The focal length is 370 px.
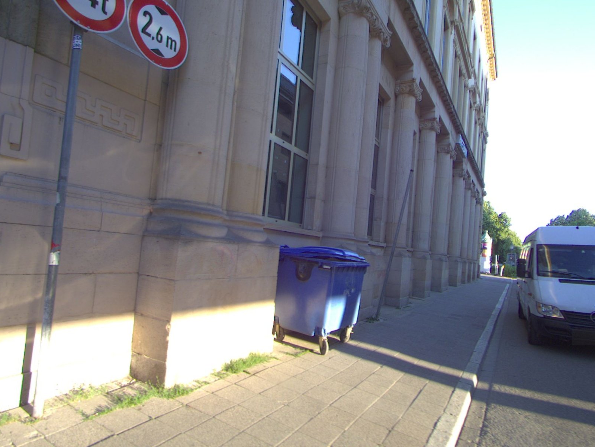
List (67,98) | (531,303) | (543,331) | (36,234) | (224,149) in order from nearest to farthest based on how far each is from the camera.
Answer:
1. (36,234)
2. (67,98)
3. (224,149)
4. (543,331)
5. (531,303)

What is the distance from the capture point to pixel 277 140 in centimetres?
583

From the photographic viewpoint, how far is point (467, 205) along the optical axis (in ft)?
71.8

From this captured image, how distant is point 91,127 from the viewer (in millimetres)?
3237

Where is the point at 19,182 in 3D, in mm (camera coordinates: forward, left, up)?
(2791, 2031, 284)

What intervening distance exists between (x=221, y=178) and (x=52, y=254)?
65.9 inches

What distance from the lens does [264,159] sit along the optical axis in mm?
4451

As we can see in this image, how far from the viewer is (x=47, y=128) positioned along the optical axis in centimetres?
294

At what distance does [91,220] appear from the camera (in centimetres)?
313

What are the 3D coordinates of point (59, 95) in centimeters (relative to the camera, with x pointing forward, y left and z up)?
(301, 187, 97)

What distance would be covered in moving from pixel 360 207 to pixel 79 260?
530 centimetres

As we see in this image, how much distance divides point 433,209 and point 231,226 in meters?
12.7

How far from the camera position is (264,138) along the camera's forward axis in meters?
4.43

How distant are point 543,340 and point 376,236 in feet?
14.3

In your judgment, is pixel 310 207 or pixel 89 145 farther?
pixel 310 207

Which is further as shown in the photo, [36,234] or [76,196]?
[76,196]

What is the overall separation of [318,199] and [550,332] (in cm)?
486

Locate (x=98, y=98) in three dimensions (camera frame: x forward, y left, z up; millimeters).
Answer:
(3262, 1703, 1026)

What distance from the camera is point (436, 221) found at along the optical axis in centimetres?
1503

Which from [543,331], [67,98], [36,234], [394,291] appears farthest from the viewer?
[394,291]

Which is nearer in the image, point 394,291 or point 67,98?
point 67,98

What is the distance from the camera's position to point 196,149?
364cm

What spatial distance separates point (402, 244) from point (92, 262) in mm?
8079
